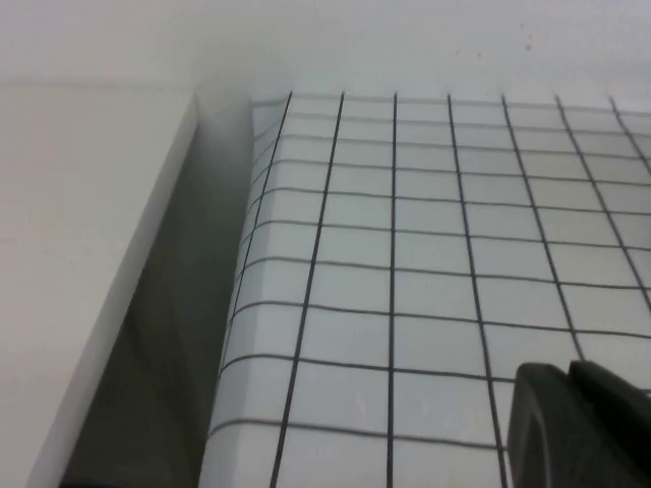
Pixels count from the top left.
viewer distance to the white ledge seen at (82, 234) - 38 centimeters.
viewer distance to the spot at pixel (321, 18) - 49 centimeters.
viewer distance to the spot at pixel (259, 144) - 51 centimeters.
viewer distance to the spot at pixel (105, 23) - 50 centimeters.
viewer distance to the spot at pixel (322, 320) - 33 centimeters.
